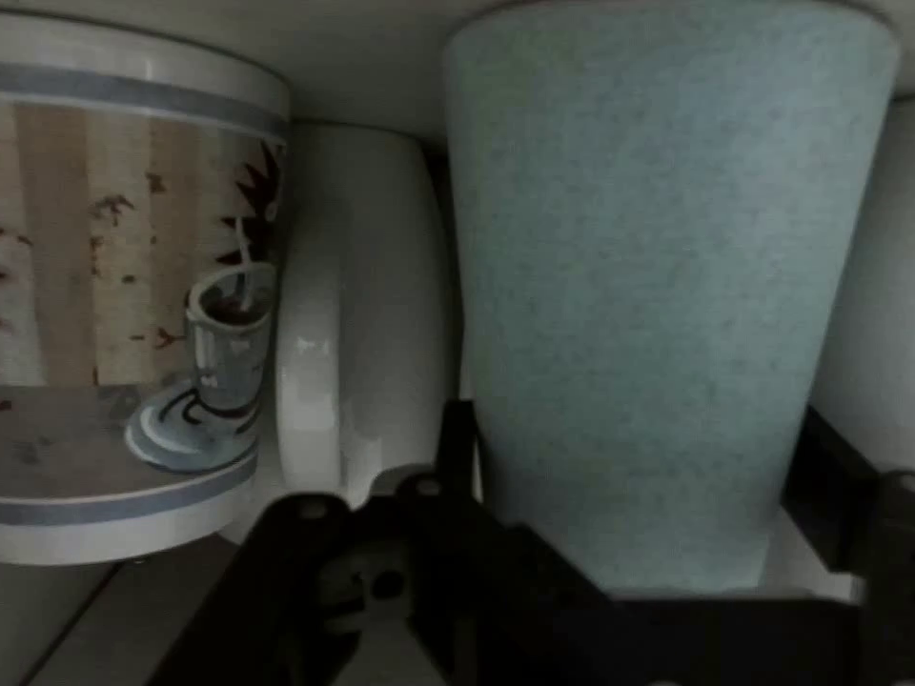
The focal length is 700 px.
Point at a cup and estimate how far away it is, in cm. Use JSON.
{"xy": [667, 122], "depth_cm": 10.0}
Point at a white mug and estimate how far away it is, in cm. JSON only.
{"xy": [366, 358], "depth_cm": 22.7}
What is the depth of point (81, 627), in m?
0.270
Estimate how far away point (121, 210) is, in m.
0.142
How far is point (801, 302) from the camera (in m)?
0.117
